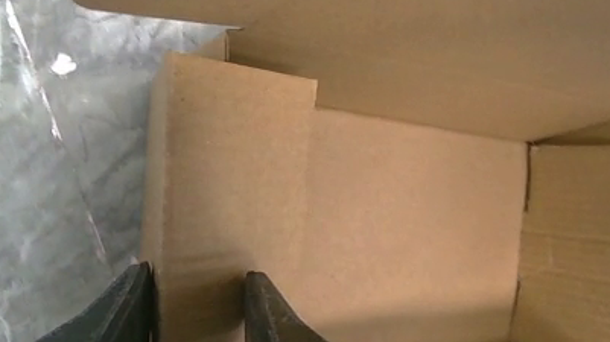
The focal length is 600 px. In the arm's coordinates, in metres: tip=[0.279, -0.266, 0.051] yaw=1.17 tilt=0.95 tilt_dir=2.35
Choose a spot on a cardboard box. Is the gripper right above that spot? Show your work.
Cardboard box: at (449, 6)
Spot straight below the gripper: (199, 282)
Error right in the image ≈ 0.037 m
Error up in the image ≈ 0.062 m
Image right, in the arm's axes = (cos(yaw), sin(yaw)) = (cos(1.17), sin(1.17)) = (0.390, 0.921)
Image up, in the arm's axes = (-sin(yaw), cos(yaw)) = (-0.921, 0.390)
Move = error right · image right + error up · image up = 0.037 · (0.390, 0.921) + 0.062 · (-0.921, 0.390) = (-0.043, 0.058) m
Goal = tip + move = (0.279, -0.266) + (-0.043, 0.058) = (0.236, -0.208) m
Length of the move = √((-0.043)² + 0.058²) = 0.072 m
Lined up (within 0.02 m)? 0.072 ≥ 0.02, so no
